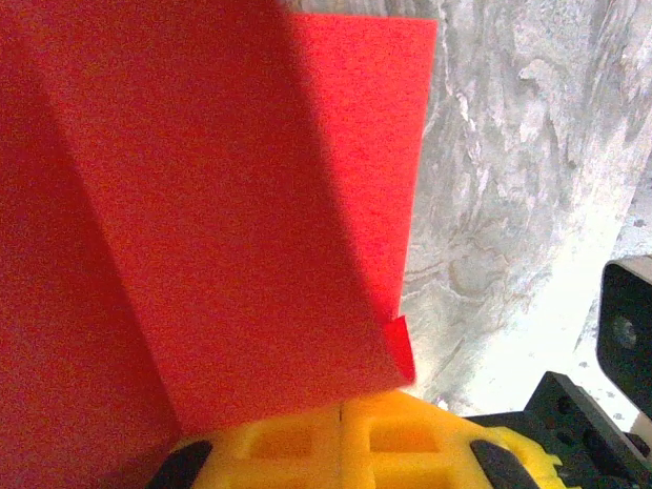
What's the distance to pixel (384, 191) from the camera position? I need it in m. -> Somewhere near 0.081 meters.
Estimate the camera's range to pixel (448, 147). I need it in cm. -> It's about 10.3 centimeters away.
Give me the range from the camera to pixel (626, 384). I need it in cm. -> It's about 12.5 centimeters away.
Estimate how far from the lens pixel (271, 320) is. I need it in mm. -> Close to 62 millimeters.
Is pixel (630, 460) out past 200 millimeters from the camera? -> Nope
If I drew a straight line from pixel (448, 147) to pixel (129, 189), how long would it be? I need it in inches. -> Close to 3.2 inches.
